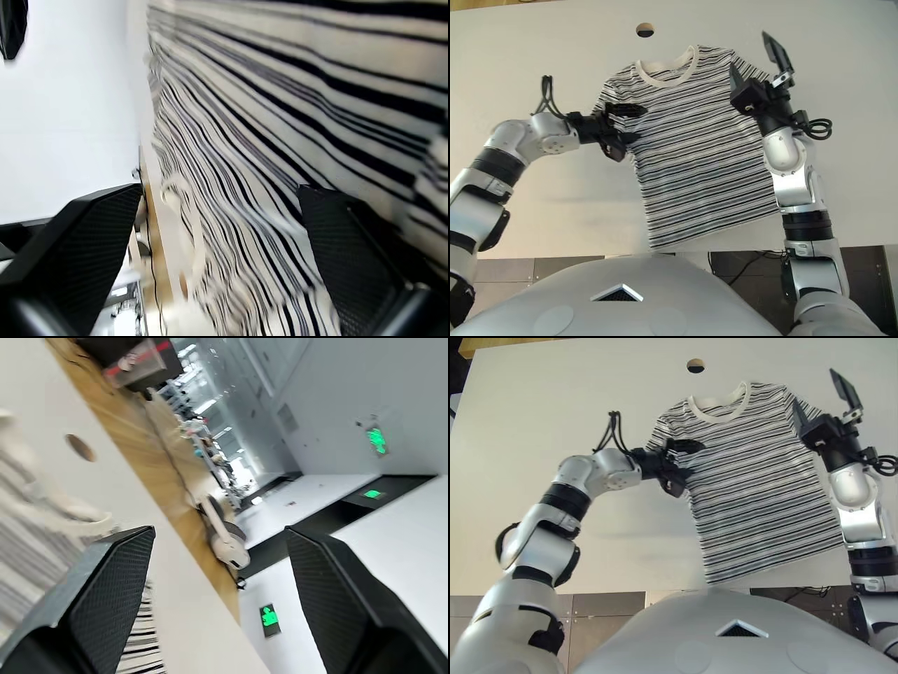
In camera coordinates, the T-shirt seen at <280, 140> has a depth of 11.9 cm.
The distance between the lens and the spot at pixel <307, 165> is 11.4 cm.
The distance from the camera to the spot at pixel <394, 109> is 8.7 cm.
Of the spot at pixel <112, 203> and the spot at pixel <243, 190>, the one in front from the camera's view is the spot at pixel <112, 203>.
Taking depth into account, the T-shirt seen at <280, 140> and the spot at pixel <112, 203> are 8.9 cm apart.
